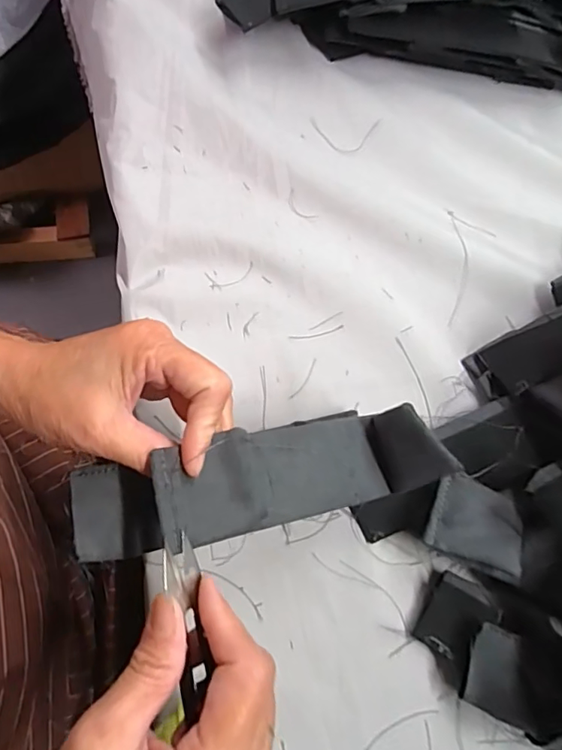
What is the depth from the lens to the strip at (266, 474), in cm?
26.0
